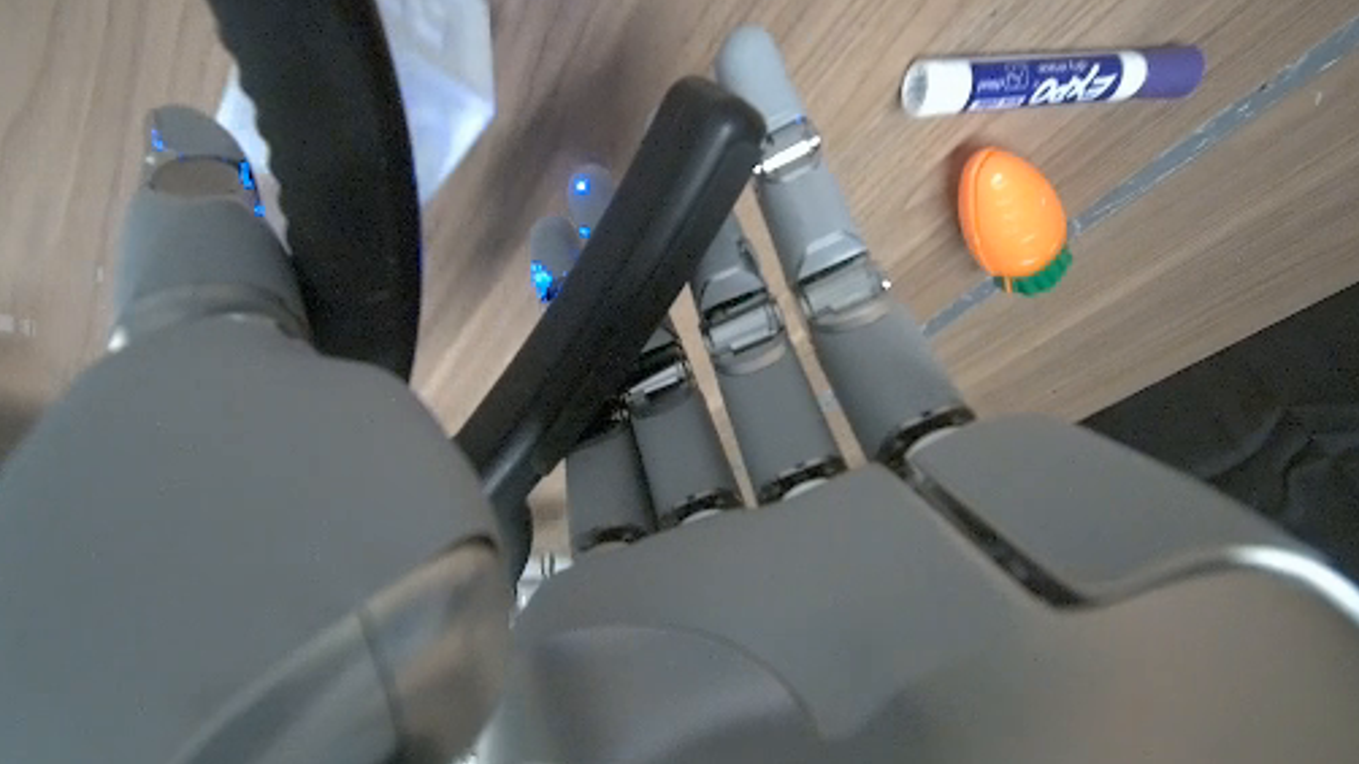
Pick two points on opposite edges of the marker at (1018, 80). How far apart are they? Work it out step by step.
Actual span: about 11.9 cm
Edge pixels: (899, 90), (1204, 66)
Span in the image = sqrt((1204 - 899)^2 + (90 - 66)^2) = 306 px
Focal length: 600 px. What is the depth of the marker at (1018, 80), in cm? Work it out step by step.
Depth = focal length * actual span / span in the image = 600 * 11.9 / 306 = 23.3 cm
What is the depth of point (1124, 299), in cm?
38.3
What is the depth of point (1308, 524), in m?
0.398
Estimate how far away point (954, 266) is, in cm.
33.1
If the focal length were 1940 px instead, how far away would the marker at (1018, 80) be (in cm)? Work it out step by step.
Depth = focal length * actual span / span in the image = 1940 * 11.9 / 306 = 75.4 cm
